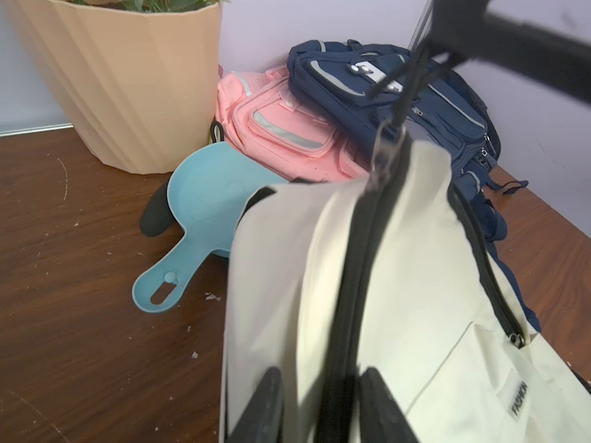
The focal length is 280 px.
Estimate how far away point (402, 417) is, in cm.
6.1
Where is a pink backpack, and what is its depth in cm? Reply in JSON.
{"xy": [276, 131], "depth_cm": 37.4}
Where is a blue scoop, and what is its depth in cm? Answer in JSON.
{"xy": [217, 179], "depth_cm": 33.1}
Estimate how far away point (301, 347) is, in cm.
8.9
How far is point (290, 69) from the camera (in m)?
0.43
